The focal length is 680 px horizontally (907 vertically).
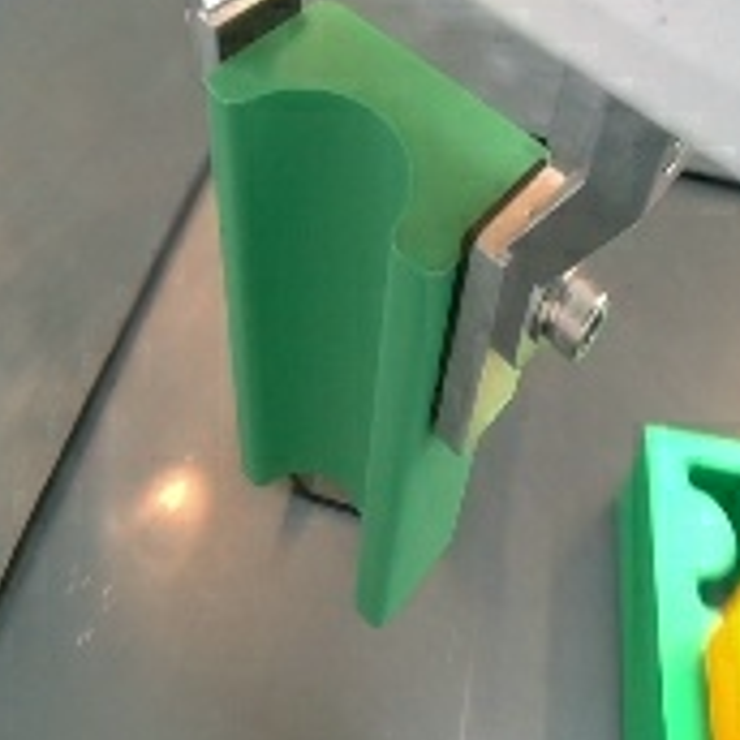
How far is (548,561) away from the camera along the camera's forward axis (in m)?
0.37

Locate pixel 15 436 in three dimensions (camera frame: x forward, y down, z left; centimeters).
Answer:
(36.5, 2.8, 20.2)

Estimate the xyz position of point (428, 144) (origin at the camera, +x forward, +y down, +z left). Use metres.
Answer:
(0.128, -0.031, -0.010)

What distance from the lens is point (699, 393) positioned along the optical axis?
0.44 m

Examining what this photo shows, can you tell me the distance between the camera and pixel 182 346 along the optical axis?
0.44 metres

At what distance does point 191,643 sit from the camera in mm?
339

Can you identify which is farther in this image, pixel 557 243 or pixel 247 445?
pixel 247 445

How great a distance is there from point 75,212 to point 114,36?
0.407 feet

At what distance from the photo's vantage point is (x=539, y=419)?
1.381ft

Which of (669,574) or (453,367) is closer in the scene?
(453,367)

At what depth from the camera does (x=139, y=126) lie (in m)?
0.49

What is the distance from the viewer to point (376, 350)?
166 millimetres

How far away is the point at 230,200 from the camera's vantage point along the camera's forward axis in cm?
14.7

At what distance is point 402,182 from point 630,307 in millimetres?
379

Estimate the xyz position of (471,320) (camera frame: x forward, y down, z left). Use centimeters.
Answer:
(11.7, -0.6, -1.7)

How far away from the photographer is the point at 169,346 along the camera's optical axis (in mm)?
440

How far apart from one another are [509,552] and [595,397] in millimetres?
105

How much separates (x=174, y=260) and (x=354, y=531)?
211mm

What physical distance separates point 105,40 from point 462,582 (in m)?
0.38

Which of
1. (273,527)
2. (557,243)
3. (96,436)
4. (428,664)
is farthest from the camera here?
(96,436)

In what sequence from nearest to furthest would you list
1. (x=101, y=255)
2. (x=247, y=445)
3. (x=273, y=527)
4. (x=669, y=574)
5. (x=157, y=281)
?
(x=247, y=445) → (x=669, y=574) → (x=273, y=527) → (x=101, y=255) → (x=157, y=281)

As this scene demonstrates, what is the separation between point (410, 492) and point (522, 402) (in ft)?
0.95

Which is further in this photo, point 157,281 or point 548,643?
point 157,281
